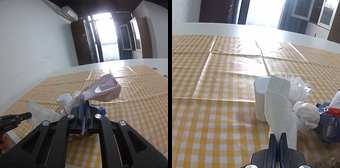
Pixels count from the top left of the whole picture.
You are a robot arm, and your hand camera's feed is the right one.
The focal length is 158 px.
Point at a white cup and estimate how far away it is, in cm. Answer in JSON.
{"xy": [259, 95], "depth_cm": 26.0}
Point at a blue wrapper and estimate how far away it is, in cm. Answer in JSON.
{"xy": [336, 128], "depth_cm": 26.2}
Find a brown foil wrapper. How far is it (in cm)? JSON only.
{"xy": [336, 161], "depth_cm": 22.6}
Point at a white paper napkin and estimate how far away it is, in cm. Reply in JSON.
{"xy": [278, 107], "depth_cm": 12.3}
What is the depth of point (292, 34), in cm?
104.1
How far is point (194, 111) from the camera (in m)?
0.266
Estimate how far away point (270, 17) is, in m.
3.259
